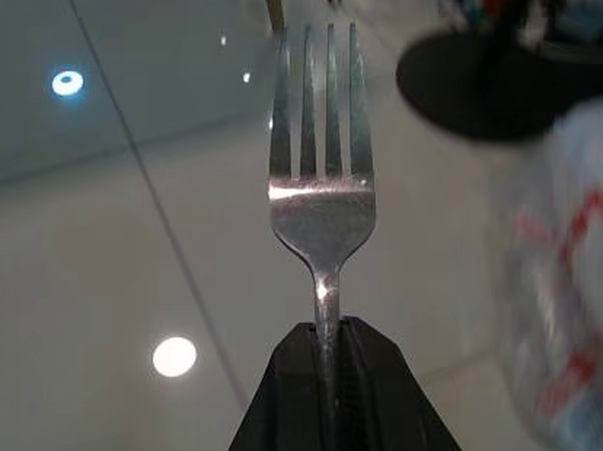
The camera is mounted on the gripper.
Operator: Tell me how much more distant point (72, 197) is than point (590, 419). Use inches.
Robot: 7.3 inches farther.
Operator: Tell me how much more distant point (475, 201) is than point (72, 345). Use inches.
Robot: 6.8 inches farther.
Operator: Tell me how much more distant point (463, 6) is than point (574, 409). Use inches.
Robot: 20.8 inches farther.
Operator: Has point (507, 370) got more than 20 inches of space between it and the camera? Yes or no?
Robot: yes
